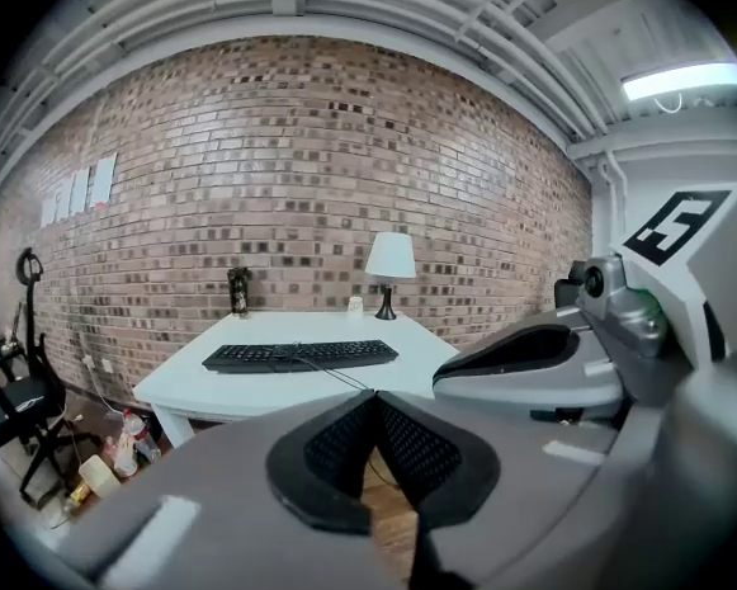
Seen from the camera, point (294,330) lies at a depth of 25.4in.
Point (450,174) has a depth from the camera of 36.9in.
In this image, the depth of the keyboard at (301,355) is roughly 16.7in.
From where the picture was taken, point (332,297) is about 35.5in away.
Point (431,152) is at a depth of 34.9in.
